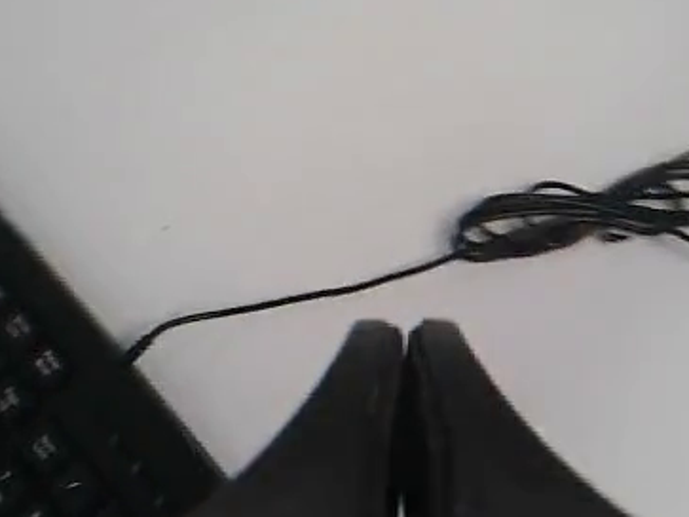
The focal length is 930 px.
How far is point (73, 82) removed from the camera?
17.21 inches

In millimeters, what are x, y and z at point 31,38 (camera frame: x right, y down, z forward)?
(-148, -104, 447)

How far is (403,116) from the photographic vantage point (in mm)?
409

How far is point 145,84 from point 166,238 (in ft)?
0.253

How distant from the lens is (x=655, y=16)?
16.09 inches

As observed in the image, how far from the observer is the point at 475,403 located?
9.3 centimetres

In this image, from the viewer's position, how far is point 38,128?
432 mm

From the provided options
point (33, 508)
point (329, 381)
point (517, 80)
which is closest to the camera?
point (329, 381)

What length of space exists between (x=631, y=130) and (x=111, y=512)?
255 mm

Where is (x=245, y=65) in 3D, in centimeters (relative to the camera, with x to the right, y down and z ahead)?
(-4.6, -8.9, 42.8)

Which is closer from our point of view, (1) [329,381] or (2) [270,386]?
(1) [329,381]

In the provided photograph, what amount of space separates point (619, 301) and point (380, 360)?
28.8cm

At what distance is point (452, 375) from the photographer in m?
0.099

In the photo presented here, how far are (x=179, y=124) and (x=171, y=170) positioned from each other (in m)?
0.022

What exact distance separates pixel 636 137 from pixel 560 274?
0.070 m

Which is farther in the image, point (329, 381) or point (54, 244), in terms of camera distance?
point (54, 244)

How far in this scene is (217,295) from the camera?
1.299 ft

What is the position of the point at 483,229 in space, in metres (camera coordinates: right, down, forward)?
(0.057, -0.012, 0.384)

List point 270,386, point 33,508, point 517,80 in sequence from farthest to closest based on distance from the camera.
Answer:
point 517,80
point 270,386
point 33,508

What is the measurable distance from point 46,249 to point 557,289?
0.714ft

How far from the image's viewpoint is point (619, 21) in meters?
0.410

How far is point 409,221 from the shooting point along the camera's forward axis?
395mm

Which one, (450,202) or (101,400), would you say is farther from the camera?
(450,202)
